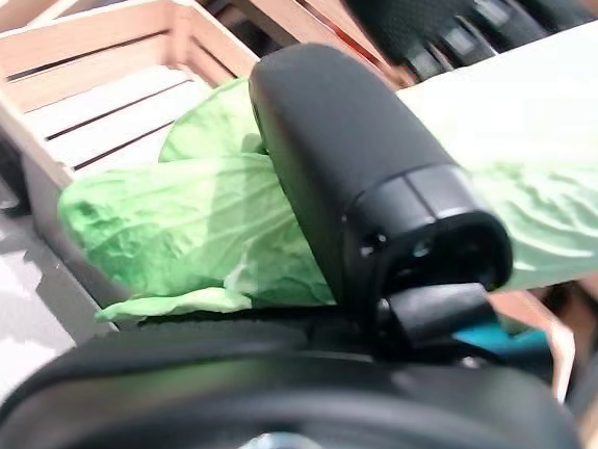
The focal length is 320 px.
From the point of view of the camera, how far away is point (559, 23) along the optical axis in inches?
6.36

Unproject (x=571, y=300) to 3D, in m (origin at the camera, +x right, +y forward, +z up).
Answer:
(0.396, 0.474, -0.111)

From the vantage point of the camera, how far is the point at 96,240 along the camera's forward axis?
9.3cm

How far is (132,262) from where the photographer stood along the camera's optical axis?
0.093 meters

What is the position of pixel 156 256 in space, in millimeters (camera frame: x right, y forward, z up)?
(-42, 92, -9)

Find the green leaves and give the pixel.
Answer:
[188, 215]

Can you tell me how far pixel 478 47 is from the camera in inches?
6.48

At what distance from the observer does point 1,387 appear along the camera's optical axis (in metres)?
0.536

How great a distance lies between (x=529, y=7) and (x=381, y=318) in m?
0.201

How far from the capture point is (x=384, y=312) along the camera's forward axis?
2.26 inches

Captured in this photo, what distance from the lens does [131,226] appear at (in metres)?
0.092

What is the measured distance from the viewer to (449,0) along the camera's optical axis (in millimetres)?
161
